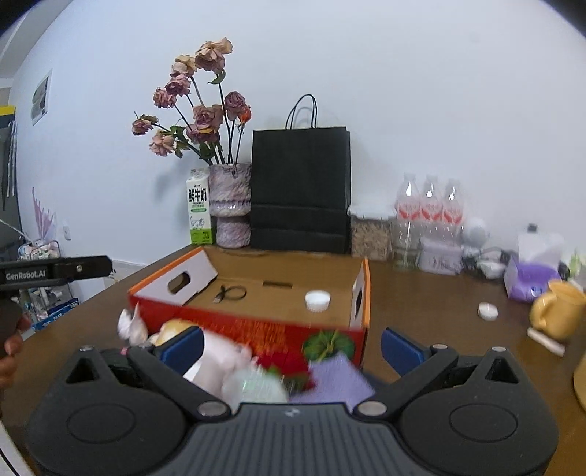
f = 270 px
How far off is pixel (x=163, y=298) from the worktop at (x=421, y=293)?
About 47.3 cm apart.
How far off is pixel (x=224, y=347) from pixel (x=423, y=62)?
About 81.4 cm apart.
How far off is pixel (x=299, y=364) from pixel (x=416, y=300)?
About 32.3 cm apart.
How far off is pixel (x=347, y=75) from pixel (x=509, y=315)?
About 70.8 cm apart.
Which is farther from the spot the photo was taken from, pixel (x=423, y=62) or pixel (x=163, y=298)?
Pixel (x=423, y=62) is the more distant one.
